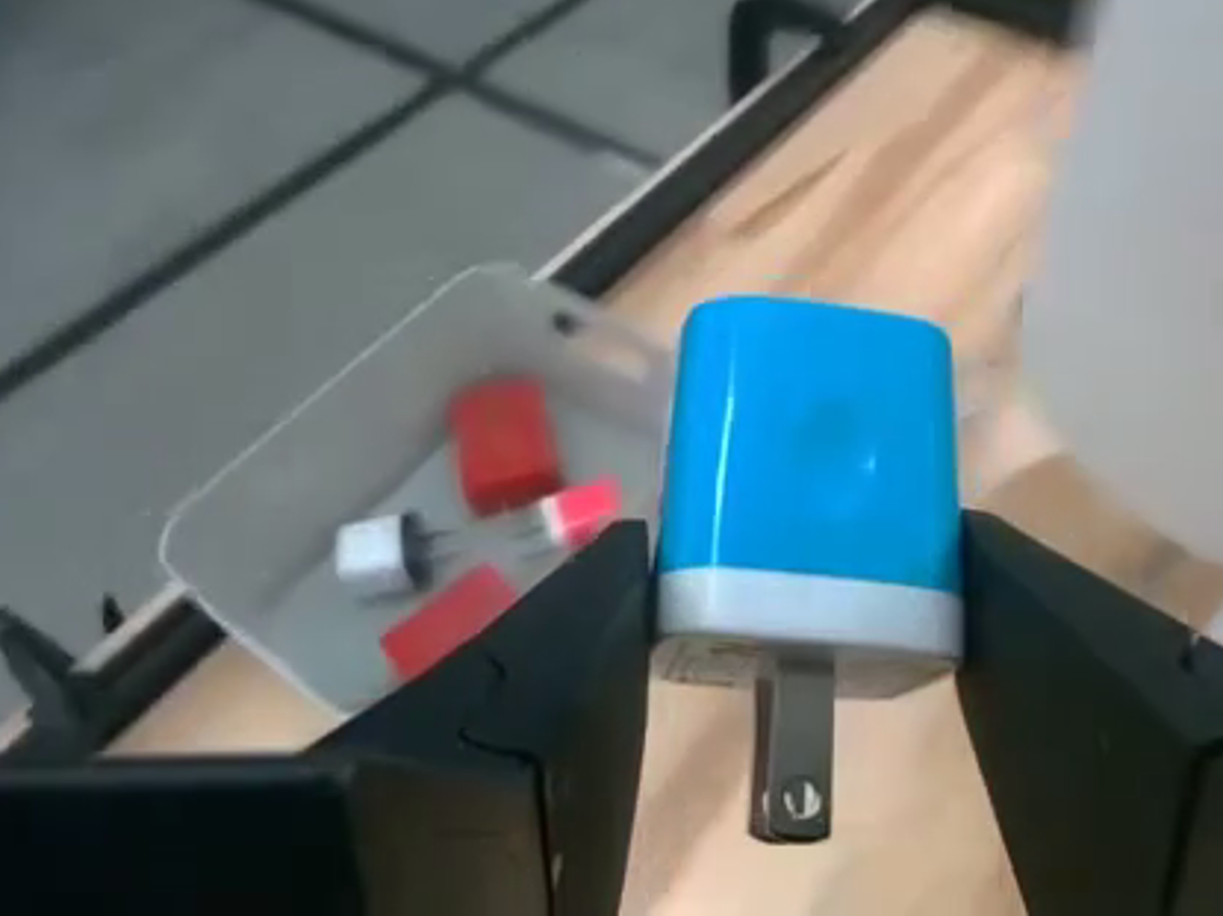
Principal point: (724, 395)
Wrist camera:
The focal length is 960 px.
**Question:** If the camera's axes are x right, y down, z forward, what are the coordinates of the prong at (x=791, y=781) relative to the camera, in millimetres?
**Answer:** 7, 38, 93

